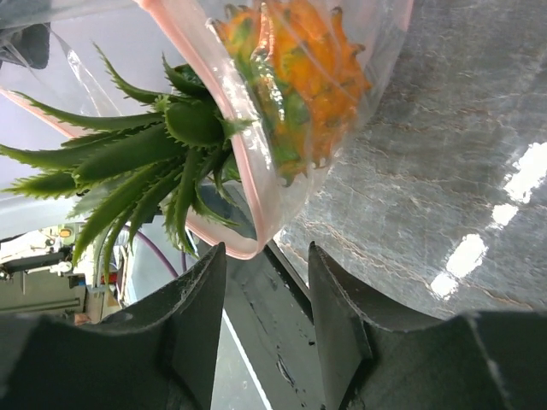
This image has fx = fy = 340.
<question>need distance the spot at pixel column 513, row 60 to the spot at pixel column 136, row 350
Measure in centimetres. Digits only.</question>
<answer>21</answer>
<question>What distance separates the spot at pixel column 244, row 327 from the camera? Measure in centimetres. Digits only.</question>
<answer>38</answer>
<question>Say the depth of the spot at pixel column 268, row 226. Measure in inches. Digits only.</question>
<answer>6</answer>
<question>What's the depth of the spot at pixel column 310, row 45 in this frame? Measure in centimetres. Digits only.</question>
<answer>15</answer>
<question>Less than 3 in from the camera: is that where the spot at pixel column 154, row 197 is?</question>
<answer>No.</answer>
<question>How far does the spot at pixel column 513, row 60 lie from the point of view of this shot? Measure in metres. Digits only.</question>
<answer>0.17</answer>
